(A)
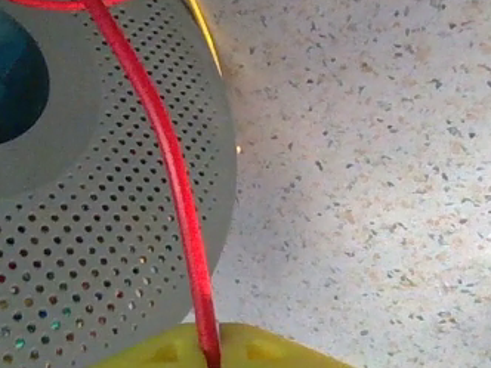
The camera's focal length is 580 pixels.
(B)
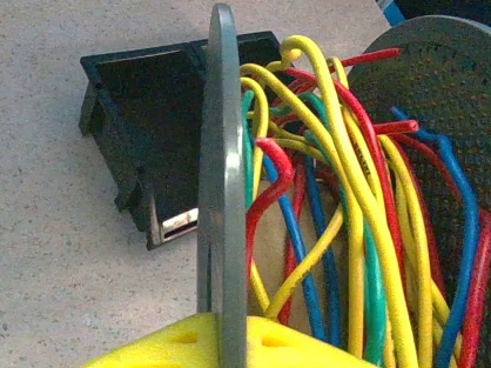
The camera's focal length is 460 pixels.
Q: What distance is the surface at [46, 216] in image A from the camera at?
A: 157 millimeters
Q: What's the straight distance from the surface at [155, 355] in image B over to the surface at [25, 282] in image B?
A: 353 millimeters
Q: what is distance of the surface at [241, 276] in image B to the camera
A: 68 millimeters
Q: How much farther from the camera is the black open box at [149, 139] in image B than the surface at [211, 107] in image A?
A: 274 millimeters
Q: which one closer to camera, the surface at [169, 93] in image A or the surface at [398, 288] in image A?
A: the surface at [169, 93] in image A
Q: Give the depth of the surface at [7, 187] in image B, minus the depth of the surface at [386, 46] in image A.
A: 202 millimeters
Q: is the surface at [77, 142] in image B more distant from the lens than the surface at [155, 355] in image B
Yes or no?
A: yes
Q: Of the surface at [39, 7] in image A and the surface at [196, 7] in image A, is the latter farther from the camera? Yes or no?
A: yes
